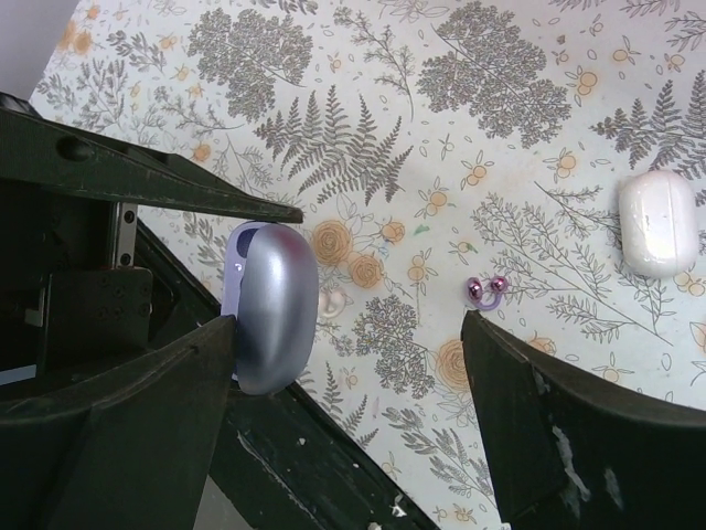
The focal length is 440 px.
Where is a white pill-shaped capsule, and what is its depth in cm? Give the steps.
Location: (658, 204)
Edges: (654, 171), (663, 278)
Apparent span = sqrt((663 - 654)^2 + (278 - 171)^2) = 107 px
Actual span: about 6.7 cm
Depth = focal length * actual span / apparent span = 440 * 6.7 / 107 = 27.6 cm
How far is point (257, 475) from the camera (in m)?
0.39
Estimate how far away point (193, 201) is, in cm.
15.3
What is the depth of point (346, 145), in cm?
37.5
